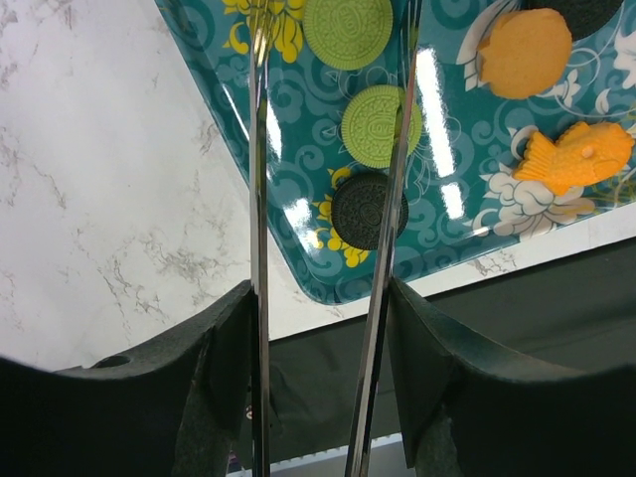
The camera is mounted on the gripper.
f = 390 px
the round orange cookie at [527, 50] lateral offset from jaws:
right: 0.100 m
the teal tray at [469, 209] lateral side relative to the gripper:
right
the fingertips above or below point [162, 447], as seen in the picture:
above
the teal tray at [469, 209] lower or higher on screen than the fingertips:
higher
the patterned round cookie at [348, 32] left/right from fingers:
right: 0.014 m
